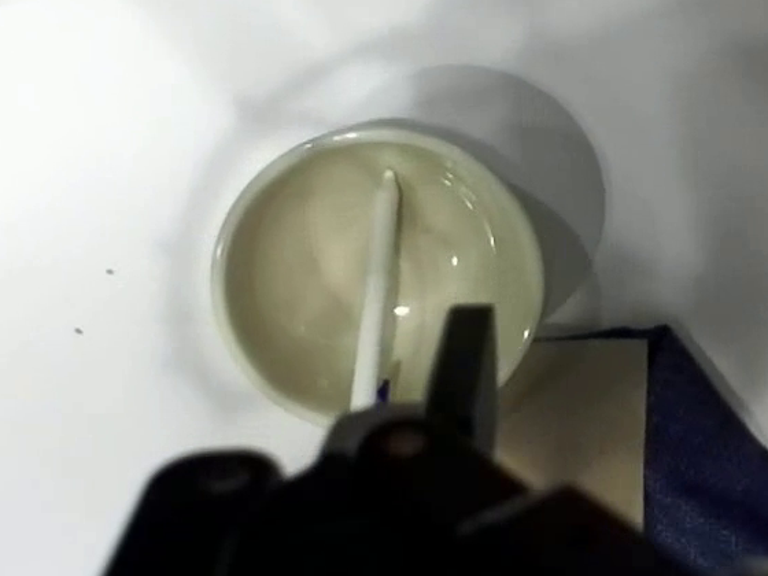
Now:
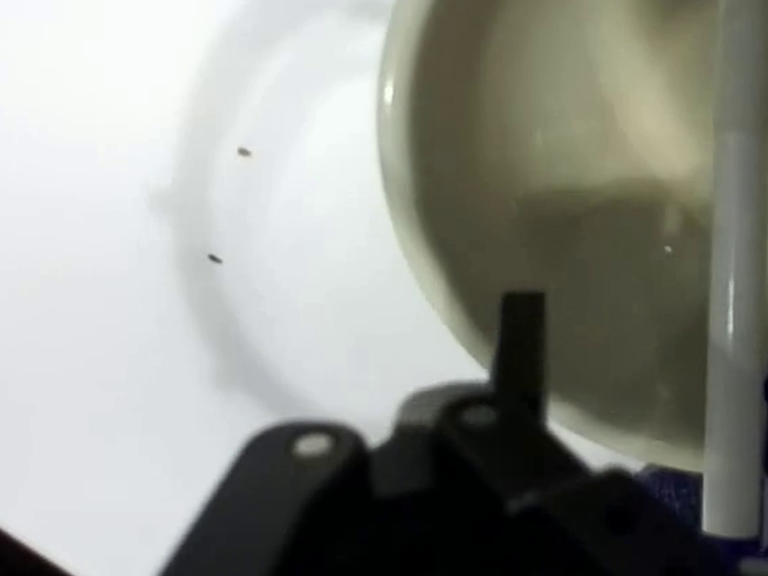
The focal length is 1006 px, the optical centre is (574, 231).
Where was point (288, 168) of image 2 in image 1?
[129, 282]
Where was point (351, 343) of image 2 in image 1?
[149, 384]
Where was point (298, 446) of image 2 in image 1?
on the gripper
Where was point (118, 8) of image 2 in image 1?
[46, 192]
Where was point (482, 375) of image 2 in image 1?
[225, 405]
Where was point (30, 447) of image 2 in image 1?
out of view
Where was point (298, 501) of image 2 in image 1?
on the gripper
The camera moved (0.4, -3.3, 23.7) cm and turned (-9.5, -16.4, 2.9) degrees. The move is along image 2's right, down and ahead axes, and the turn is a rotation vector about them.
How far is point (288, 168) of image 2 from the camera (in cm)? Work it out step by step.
In image 1: (129, 282)
Lens distortion: small
Without the rotation = (129, 282) rotated by (9.5, 16.4, -2.9) degrees = (440, 130)
Shift in x = 440 − 288 = 152 px
Pixels from centre = 440 − 574 = -134 px
Depth = (focal length × move right − pixels from centre × move ahead) / shift = (1006 × 0.4 − (-134) × 23.7) / 152 = (402.4 − (-3175.8)) / 152 = 3578.2 / 152 = 23.5 cm
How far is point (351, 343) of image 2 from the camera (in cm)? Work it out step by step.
In image 1: (149, 384)
Lens distortion: small
Without the rotation = (149, 384) rotated by (9.5, 16.4, -2.9) degrees = (466, 223)
Shift in y = 223 − 343 = -120 px
Pixels from centre = 223 − 231 = -8 px
Depth = (focal length × move down − pixels from centre × move ahead) / shift = (1006 × (-3.3) − (-8) × 23.7) / (-120) = (-3319.8 − (-189.6)) / (-120) = -3130.2 / (-120) = 26.1 cm
